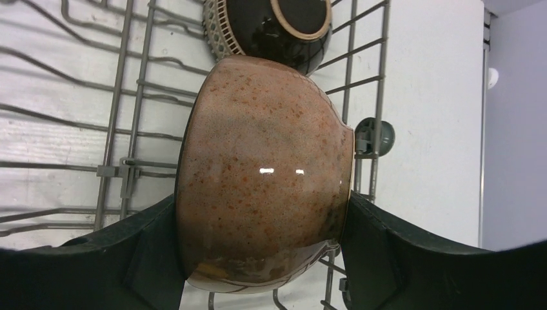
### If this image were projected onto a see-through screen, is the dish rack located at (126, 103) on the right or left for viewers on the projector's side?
left

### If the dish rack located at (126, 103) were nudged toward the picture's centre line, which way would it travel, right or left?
right

